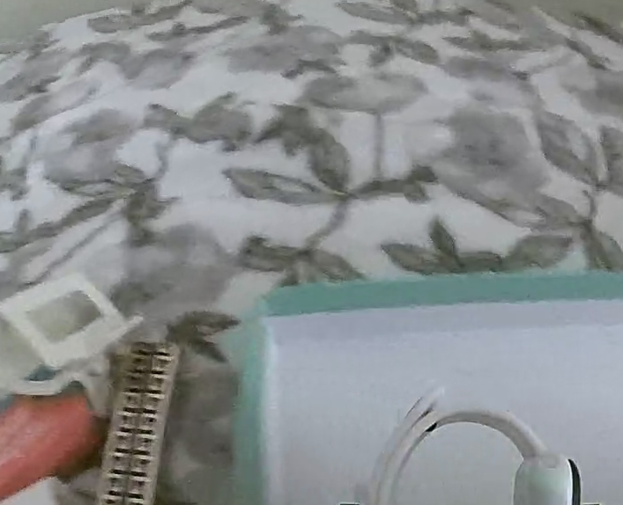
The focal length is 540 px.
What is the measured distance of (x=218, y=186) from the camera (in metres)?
0.26

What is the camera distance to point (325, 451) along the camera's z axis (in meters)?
0.17

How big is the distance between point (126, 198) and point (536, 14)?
12.26 inches

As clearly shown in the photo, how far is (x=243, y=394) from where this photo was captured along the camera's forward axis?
156 millimetres

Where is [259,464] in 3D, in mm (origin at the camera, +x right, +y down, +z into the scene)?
(-18, 62, 154)

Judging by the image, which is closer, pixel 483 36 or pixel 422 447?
pixel 422 447

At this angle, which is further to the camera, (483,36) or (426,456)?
(483,36)

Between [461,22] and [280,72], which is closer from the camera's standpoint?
[280,72]

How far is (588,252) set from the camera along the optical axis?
0.22m

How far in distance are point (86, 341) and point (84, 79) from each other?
0.24 m

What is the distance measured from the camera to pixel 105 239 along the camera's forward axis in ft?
0.80

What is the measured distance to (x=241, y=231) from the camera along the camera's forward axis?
0.775 feet

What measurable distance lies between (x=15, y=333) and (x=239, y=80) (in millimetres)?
203

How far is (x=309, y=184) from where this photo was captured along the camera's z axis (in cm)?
24.8

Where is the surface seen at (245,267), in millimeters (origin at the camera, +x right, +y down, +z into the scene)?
(-27, 6, 224)

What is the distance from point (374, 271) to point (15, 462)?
156 millimetres

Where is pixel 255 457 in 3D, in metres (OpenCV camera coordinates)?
(-0.018, 0.058, 0.151)

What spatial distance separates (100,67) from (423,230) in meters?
0.27

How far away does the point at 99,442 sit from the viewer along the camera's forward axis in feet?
0.57

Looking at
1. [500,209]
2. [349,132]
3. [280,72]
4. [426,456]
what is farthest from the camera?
[280,72]

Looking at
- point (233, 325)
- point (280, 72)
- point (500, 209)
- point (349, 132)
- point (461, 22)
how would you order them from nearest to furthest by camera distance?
point (233, 325) < point (500, 209) < point (349, 132) < point (280, 72) < point (461, 22)

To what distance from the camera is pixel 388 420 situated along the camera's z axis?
0.570 ft
